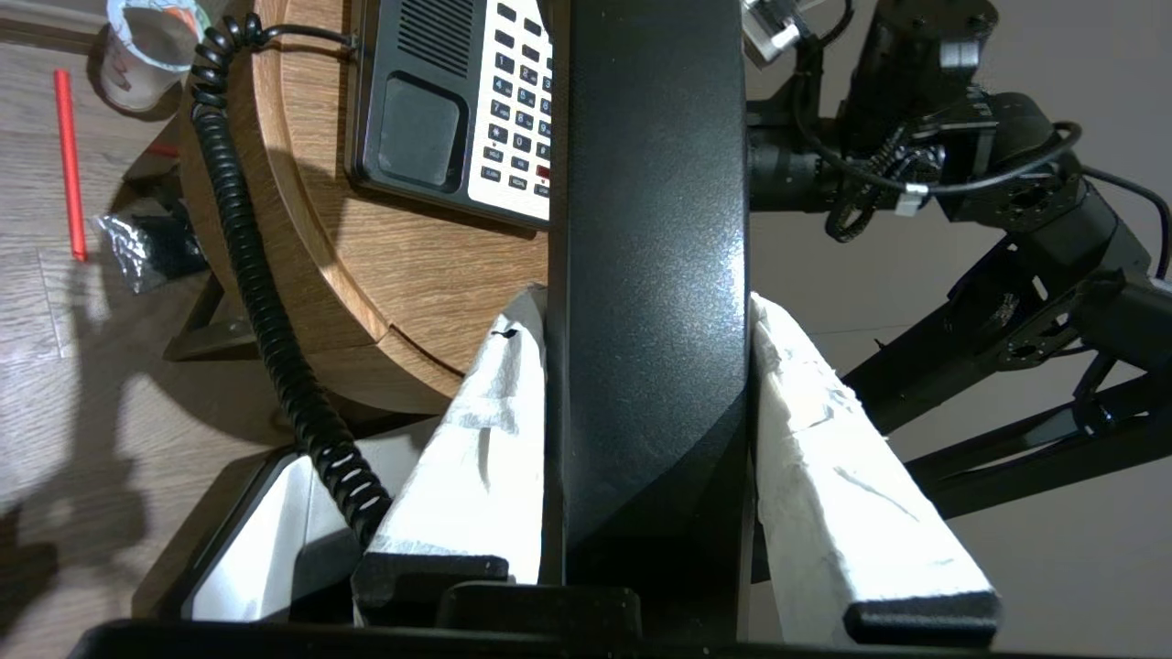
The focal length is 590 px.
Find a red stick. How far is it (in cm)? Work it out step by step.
Location: (59, 74)
Endpoints: (61, 69), (79, 260)
Apparent span = sqrt((79 - 61)^2 + (260 - 69)^2) = 192 px
True span ≈ 23.2 cm
Distance from the camera = focal length * true span / apparent span = 590 * 23.2 / 192 = 71.3 cm
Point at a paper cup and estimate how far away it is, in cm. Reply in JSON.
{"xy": [157, 26], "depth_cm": 63.7}
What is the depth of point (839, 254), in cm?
94.1
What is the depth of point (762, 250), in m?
1.03
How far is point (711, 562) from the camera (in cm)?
9.1
